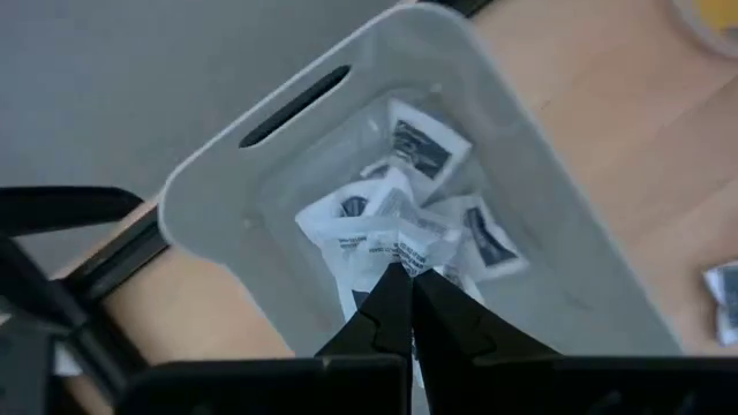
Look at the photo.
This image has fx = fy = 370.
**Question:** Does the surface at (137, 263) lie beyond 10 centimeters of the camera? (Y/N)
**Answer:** Y

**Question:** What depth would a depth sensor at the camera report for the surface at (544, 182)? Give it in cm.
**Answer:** 21.1

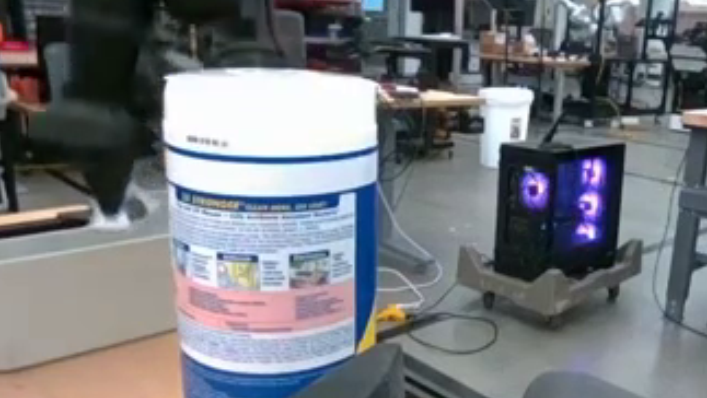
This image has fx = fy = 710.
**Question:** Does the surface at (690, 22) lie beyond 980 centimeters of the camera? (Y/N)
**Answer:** N

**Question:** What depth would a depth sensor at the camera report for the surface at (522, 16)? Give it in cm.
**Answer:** 504.1

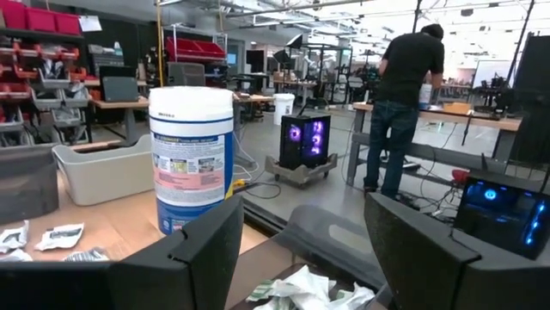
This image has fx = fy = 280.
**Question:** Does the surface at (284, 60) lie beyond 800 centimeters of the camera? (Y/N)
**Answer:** N

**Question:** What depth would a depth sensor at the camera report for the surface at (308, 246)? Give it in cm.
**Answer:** 36.4

